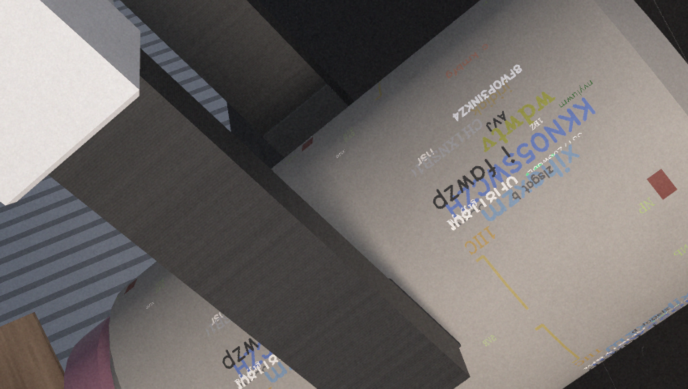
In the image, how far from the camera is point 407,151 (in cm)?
20.4

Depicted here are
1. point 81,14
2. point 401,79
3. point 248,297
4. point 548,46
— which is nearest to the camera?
point 81,14

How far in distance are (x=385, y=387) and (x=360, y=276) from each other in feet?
0.086

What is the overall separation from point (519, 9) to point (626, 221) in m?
0.047

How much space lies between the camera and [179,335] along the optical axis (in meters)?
0.218

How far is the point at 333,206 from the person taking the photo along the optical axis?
0.209 metres

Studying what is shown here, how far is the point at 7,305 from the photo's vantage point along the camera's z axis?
5.912 feet

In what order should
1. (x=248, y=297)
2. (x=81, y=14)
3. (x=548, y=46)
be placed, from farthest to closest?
(x=548, y=46), (x=248, y=297), (x=81, y=14)

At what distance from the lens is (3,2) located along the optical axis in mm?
128

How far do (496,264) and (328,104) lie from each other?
3.11 inches

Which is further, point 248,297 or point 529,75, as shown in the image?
point 529,75

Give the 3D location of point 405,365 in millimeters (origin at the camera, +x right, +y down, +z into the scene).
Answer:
(11, 31, 186)

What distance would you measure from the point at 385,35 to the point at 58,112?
0.343 meters

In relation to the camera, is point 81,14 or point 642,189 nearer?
point 81,14

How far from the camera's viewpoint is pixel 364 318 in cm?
17.9

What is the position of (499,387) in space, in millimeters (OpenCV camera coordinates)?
(31, 39, 209)

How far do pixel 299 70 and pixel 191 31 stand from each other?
1.11 inches

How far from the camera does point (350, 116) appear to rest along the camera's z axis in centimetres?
22.3

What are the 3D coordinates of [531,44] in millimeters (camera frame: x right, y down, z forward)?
(36, -29, 198)

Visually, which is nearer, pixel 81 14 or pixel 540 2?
pixel 81 14

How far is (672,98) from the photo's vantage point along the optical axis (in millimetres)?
186

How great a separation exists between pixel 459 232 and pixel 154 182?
65 mm

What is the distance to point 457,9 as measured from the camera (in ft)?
1.335
